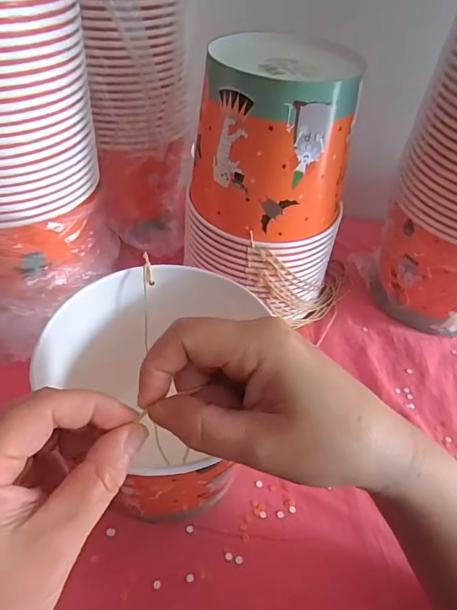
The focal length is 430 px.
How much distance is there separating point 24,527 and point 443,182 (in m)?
0.40

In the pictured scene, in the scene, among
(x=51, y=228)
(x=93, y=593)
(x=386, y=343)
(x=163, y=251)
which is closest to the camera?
(x=93, y=593)

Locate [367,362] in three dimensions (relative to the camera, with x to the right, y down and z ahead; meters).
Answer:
(0.147, 0.061, 0.452)

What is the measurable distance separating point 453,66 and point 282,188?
0.549 feet

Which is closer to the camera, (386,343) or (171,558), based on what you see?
(171,558)

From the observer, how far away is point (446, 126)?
1.202 feet

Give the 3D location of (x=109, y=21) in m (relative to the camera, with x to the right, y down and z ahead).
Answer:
(-0.103, -0.247, 0.370)

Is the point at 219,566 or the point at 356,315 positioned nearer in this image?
the point at 219,566

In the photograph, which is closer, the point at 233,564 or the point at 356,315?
the point at 233,564

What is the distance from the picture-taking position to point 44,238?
14.81 inches

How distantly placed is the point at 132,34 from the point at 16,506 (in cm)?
39.3

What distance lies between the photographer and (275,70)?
0.35 meters

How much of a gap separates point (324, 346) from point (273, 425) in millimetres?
306

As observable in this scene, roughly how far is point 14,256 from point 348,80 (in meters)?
0.32

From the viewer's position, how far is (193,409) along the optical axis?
18.3cm

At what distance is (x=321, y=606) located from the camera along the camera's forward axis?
28.9 cm

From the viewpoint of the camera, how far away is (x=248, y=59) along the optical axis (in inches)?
13.87

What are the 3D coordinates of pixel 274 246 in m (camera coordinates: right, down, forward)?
(0.042, -0.054, 0.387)

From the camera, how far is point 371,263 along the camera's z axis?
55.8cm

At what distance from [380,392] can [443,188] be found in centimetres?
20.3

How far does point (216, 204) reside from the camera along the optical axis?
38.7cm

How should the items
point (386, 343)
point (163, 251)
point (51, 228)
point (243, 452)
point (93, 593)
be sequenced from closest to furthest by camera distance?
point (243, 452) < point (93, 593) < point (51, 228) < point (386, 343) < point (163, 251)

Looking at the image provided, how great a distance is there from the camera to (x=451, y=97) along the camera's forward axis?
352mm
